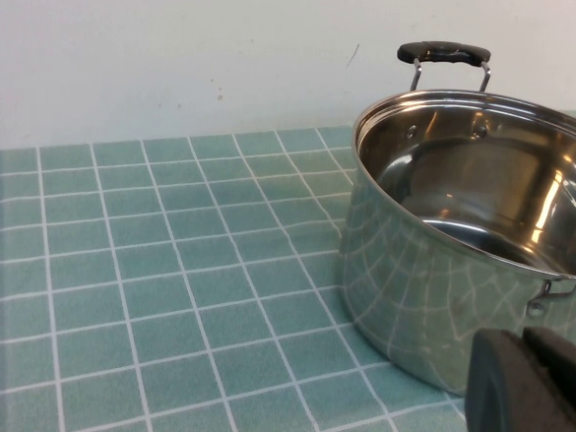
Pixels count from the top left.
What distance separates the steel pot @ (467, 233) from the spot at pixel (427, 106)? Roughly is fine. 13 cm
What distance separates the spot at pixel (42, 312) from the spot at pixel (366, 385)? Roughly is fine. 23 cm
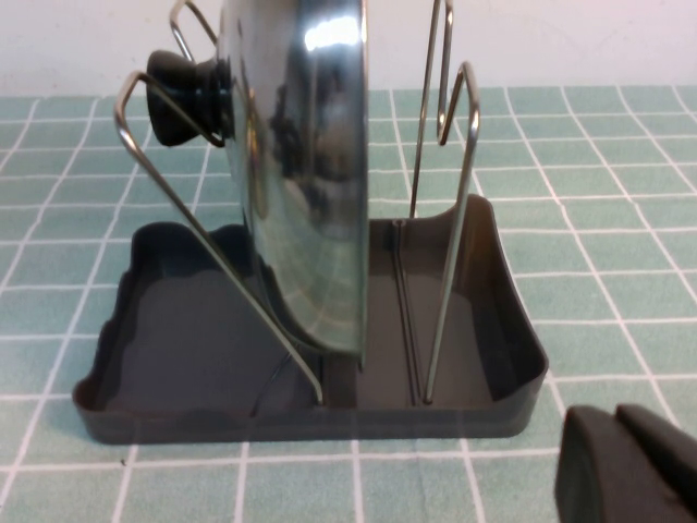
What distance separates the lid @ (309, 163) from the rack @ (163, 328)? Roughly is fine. 19 cm
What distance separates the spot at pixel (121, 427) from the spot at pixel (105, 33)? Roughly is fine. 36 cm
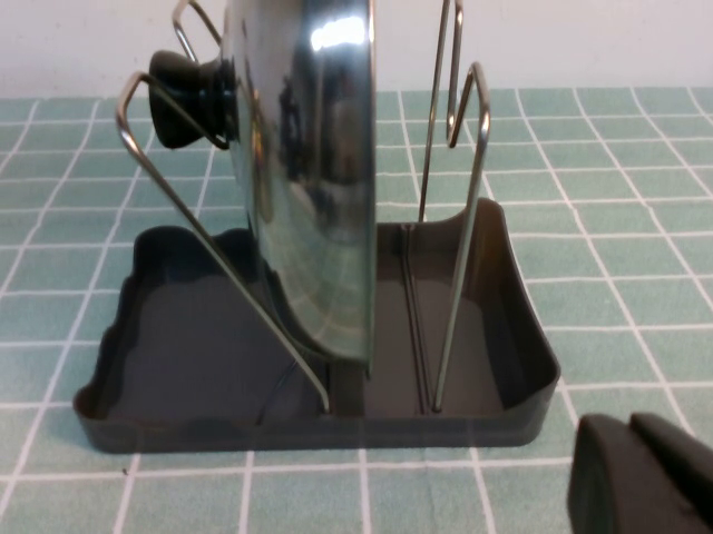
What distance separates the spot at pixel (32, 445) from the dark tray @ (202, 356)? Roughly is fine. 8 cm
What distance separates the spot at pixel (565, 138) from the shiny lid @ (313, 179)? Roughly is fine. 38 cm
